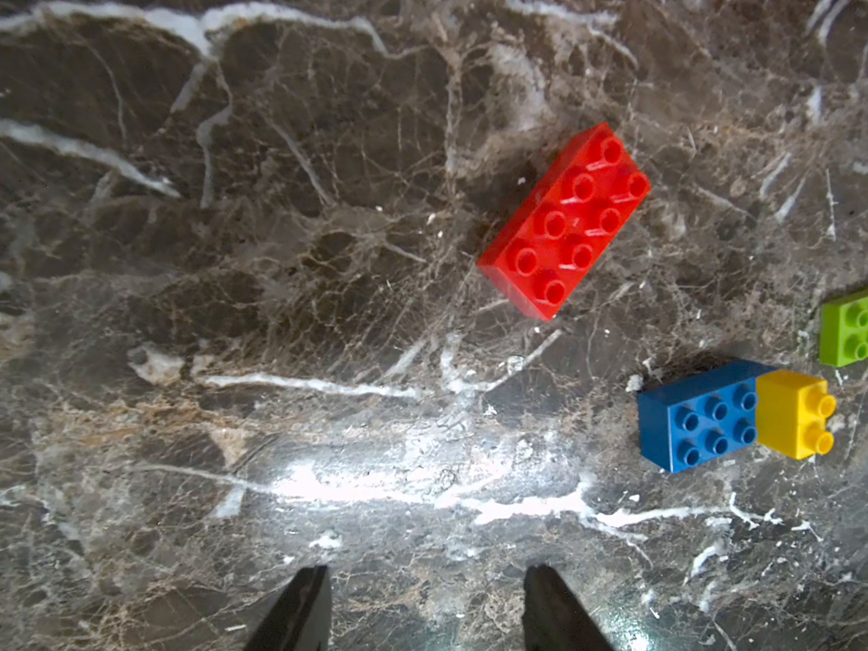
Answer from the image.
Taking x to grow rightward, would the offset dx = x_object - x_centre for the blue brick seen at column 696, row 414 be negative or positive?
positive
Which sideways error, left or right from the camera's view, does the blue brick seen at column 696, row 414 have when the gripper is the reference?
right
